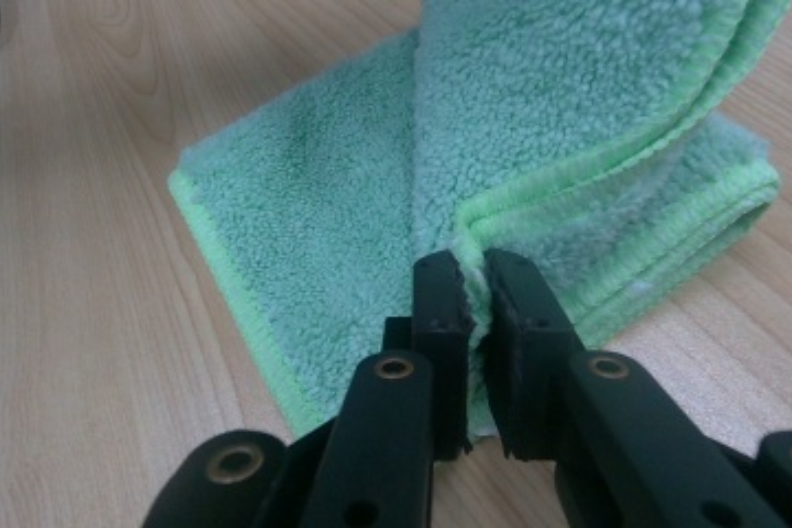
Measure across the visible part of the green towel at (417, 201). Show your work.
Physical span ≈ 13.2 cm
Edge pixels: (209, 263), (711, 114)
Span in the image = √((711 - 209)² + (263 - 114)²) = 524 px
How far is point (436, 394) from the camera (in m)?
0.076
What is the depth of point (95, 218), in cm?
17.7
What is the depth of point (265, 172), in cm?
15.2
